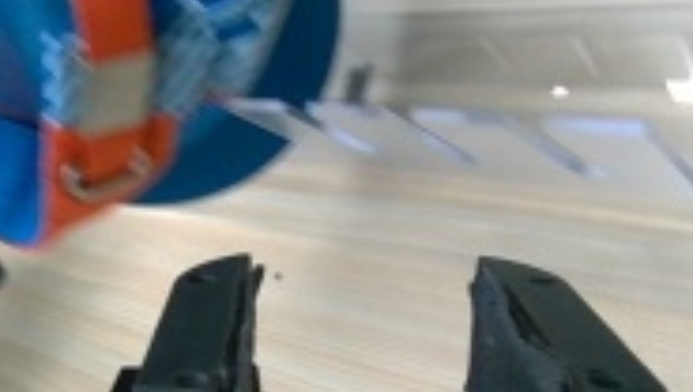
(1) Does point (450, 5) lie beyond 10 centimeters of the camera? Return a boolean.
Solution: true
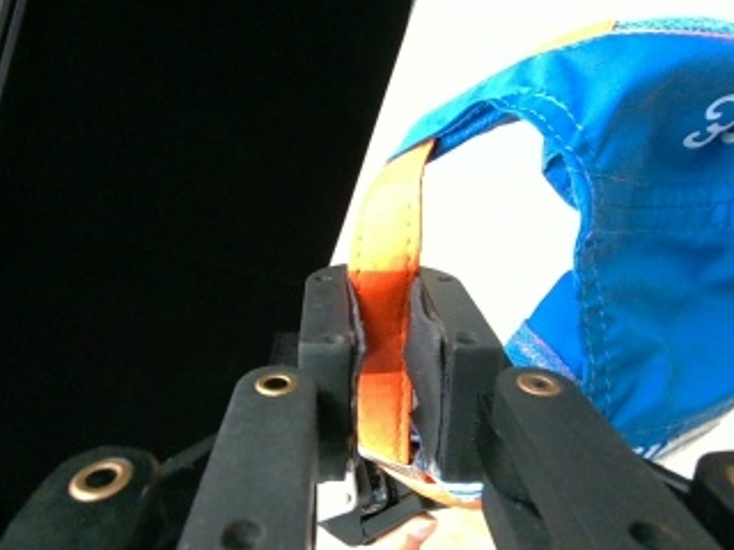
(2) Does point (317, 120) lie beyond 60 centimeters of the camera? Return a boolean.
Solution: true
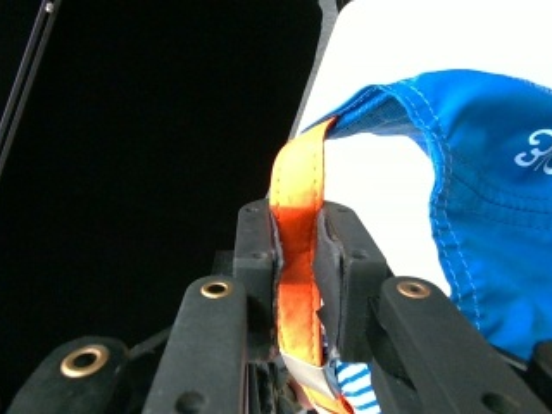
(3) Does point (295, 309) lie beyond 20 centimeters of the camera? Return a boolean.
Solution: false
